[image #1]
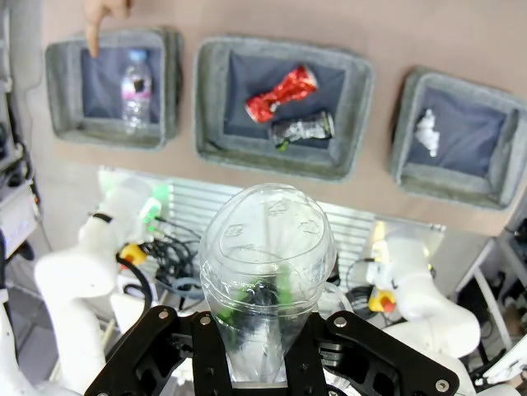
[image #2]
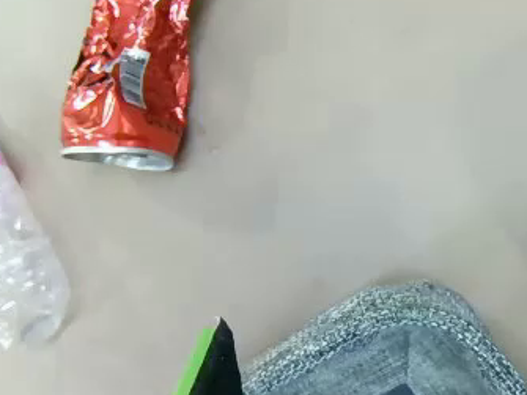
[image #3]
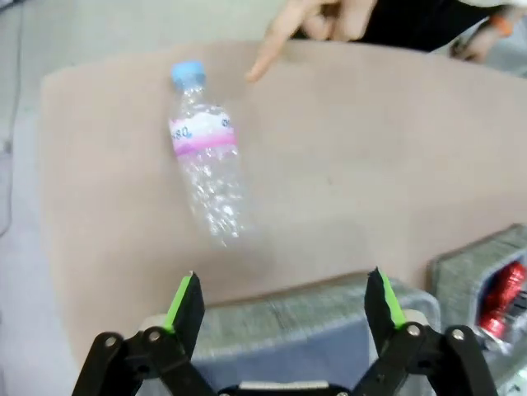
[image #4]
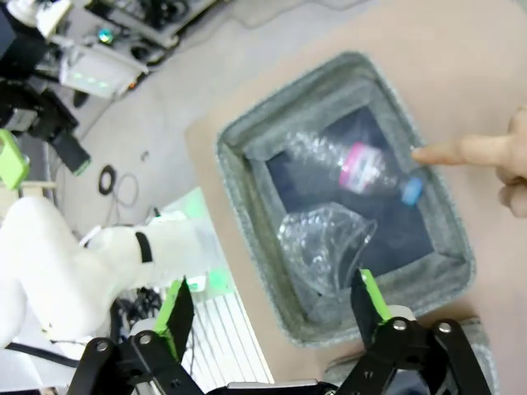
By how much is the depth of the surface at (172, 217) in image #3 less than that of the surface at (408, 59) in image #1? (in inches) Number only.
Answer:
6.6
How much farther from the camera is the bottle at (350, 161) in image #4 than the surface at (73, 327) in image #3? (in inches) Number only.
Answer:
4.1
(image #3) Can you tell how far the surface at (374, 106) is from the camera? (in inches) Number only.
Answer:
13.3
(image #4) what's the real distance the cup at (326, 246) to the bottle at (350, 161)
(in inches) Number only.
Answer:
4.5
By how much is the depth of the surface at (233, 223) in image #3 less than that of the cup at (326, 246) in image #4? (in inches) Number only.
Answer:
3.5
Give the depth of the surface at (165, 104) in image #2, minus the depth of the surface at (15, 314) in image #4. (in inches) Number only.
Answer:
-2.2
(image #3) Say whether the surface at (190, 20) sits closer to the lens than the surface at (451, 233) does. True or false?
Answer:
False.
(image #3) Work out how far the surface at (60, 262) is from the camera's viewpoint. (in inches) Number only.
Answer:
10.3
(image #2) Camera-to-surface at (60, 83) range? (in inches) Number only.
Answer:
11.9
